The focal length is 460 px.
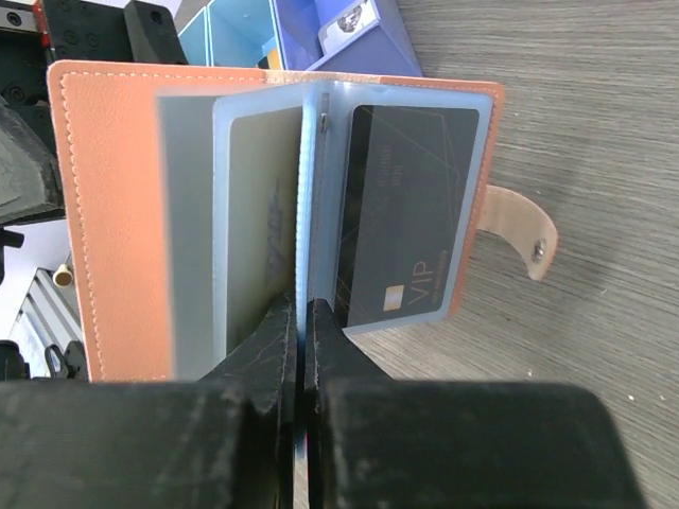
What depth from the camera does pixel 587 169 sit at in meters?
0.258

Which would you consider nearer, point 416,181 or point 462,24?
point 416,181

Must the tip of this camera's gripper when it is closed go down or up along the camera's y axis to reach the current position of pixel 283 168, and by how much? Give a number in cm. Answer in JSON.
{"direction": "up", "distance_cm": 4.1}

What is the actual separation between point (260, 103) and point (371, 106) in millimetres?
32

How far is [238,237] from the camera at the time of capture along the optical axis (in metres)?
0.127

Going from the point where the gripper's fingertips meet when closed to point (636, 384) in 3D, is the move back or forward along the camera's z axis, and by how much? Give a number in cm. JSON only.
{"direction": "forward", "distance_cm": 7.2}

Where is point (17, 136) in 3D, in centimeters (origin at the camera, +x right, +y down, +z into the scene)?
(-9.5, -3.5, 12.8)

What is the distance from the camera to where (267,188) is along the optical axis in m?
0.125

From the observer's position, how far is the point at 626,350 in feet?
0.745

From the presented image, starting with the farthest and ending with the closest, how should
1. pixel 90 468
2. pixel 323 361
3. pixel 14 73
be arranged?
pixel 14 73
pixel 323 361
pixel 90 468

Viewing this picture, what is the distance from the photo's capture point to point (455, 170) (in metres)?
0.152

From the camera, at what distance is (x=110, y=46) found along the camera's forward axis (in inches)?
8.44

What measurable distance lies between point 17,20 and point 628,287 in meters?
0.310

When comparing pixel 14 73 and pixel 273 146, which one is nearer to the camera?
pixel 273 146

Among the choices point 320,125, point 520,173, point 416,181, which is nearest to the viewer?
point 320,125

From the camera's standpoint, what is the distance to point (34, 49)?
203mm

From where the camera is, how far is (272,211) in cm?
12.8

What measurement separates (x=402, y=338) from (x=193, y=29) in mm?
348

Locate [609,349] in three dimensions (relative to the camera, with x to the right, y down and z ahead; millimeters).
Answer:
(132, 46, 231)

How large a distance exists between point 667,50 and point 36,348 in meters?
0.735

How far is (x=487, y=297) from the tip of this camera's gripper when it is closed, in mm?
158

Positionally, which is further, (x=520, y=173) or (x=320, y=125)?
(x=520, y=173)

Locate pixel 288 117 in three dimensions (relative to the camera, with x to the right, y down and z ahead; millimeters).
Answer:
(-13, -36, 118)

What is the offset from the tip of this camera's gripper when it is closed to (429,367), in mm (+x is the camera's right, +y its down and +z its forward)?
(66, 51, 133)

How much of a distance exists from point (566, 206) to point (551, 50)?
0.338 feet

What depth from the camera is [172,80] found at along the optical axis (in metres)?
0.124

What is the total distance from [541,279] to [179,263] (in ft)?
0.649
